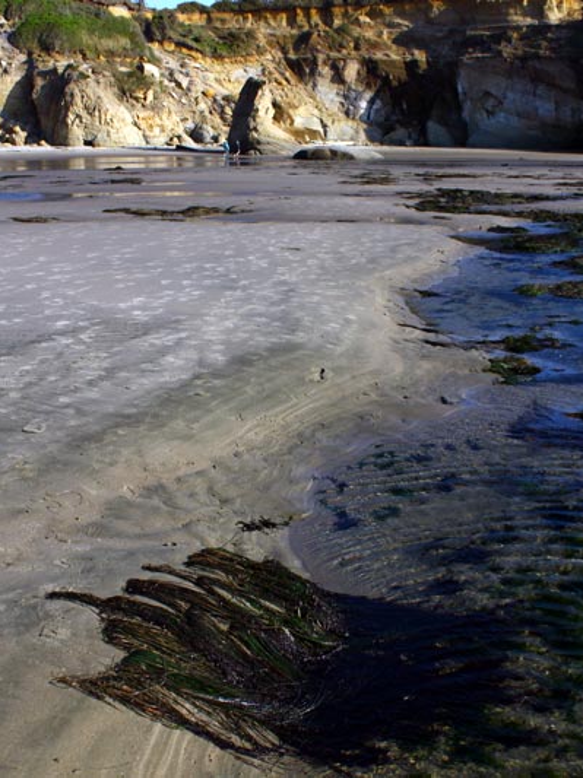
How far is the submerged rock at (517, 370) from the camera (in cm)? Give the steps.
Endpoints: (487, 360), (541, 372)
True span ≈ 36.9 cm
Span in pixels = √((541 − 487)² + (372 − 360)²) = 55 px
Focal length ≈ 810 px
Distance from the camera = focal length × true span ÷ span in pixels = 810 × 36.9 ÷ 55 = 543.4 cm
